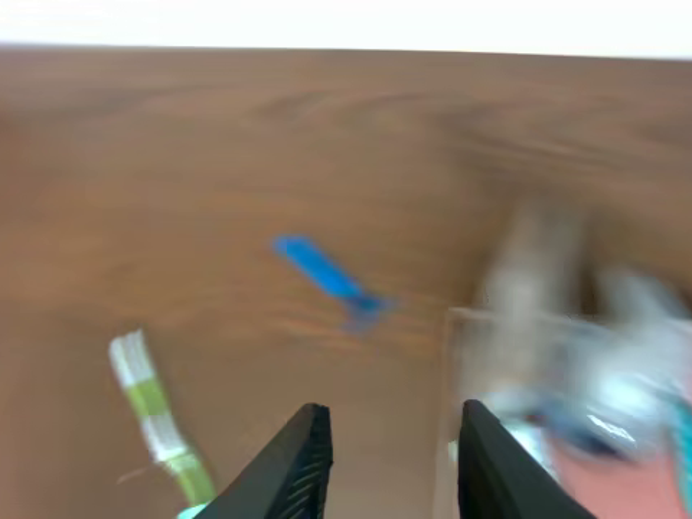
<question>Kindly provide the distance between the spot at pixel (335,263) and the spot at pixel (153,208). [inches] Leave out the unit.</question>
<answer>8.0</answer>
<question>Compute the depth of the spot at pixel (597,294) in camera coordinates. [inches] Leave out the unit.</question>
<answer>14.6</answer>
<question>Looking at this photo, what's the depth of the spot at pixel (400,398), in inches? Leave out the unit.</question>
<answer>14.3</answer>
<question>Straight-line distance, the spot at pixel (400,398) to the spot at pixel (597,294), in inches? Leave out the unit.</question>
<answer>7.2</answer>
